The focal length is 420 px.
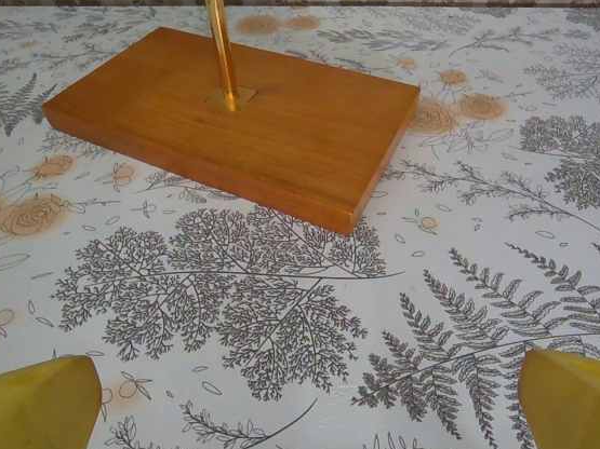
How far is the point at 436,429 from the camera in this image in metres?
0.156

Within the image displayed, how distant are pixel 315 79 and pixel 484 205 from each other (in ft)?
0.441

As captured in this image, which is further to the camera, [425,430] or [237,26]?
[237,26]

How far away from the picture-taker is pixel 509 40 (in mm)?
342

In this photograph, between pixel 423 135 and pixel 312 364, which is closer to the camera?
pixel 312 364

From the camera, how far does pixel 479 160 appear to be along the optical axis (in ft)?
0.818

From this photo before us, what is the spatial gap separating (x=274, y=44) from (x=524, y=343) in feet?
0.934

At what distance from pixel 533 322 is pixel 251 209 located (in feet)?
0.475

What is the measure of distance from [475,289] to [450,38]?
244 mm

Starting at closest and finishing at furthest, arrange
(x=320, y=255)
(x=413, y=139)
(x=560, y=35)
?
(x=320, y=255) < (x=413, y=139) < (x=560, y=35)

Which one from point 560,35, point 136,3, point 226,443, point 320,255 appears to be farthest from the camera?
point 136,3

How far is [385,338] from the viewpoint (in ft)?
0.588

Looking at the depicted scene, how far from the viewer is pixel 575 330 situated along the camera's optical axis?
0.587 ft

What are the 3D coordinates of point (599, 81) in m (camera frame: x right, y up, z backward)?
(0.219, 0.105, -0.300)

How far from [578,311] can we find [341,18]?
304mm

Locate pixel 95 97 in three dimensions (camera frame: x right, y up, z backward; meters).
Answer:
(-0.132, 0.082, -0.270)

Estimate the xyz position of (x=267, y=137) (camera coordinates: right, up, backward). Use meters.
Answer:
(-0.018, 0.050, -0.240)

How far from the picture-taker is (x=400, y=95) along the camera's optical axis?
262 millimetres

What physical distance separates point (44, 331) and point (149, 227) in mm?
67

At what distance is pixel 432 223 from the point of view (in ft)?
0.717

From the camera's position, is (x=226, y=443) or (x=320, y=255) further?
(x=320, y=255)

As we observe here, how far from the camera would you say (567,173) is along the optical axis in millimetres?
241

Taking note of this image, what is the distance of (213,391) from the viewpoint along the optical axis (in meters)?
0.167
